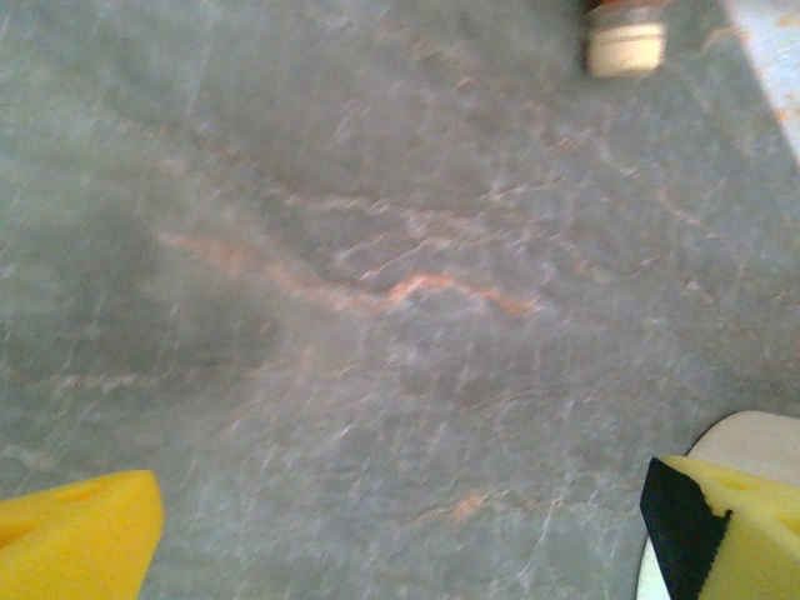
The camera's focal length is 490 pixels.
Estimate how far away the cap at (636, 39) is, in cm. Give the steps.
Actual size ≈ 3.6 cm
Edge pixels: (586, 39), (665, 39)
Size in pixels = 665 − 586 = 79 px
Depth = focal length × actual size / size in pixels = 490 × 3.6 / 79 = 22.3 cm
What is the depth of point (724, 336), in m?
0.345
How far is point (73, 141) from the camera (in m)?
0.147
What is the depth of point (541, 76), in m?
0.238
